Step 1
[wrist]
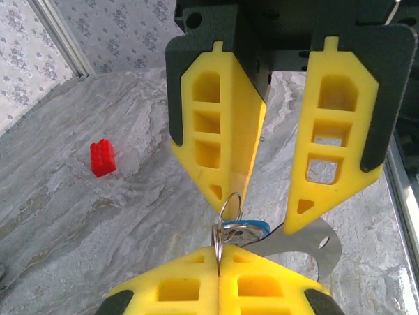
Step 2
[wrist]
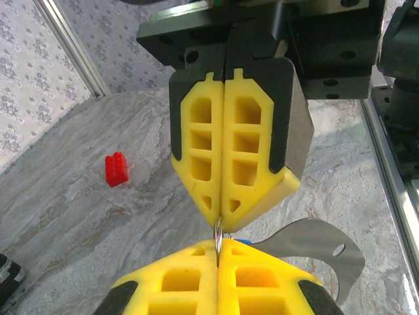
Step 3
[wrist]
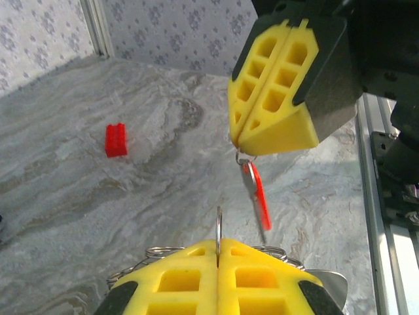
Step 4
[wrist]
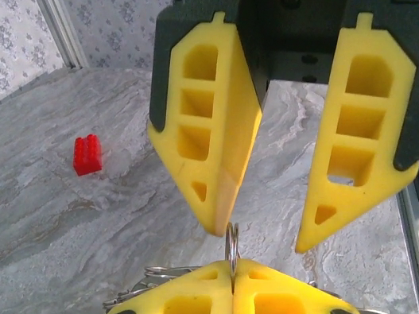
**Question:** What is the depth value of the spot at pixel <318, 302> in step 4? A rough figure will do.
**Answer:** Around 6 centimeters.

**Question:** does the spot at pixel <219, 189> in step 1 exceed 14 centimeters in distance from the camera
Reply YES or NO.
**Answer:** NO.

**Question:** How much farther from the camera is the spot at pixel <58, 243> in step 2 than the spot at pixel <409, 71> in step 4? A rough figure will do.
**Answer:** 29 centimeters.

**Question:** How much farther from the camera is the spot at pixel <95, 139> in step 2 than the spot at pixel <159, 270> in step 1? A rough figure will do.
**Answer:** 49 centimeters.

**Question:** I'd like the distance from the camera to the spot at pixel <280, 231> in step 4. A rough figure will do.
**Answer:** Around 31 centimeters.

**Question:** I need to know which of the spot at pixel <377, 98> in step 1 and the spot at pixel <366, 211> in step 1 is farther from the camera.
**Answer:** The spot at pixel <366, 211> in step 1.

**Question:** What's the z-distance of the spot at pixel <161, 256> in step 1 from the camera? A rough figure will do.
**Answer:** Around 30 centimeters.

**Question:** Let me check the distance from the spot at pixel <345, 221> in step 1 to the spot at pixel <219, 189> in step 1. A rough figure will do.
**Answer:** Around 22 centimeters.

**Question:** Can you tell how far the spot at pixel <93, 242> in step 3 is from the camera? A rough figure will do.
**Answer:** Around 31 centimeters.

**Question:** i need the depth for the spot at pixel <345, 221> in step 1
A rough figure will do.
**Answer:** Around 28 centimeters.

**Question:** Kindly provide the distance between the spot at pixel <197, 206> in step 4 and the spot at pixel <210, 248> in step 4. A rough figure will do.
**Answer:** Around 22 centimeters.

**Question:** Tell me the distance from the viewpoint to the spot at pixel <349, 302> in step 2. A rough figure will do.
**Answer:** Around 22 centimeters.

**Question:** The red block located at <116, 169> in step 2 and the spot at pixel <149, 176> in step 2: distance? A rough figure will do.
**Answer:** Around 6 centimeters.

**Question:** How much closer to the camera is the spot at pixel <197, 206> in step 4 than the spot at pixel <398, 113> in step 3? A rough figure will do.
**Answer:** 23 centimeters.

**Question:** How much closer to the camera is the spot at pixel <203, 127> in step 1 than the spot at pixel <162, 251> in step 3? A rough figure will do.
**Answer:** 20 centimeters.

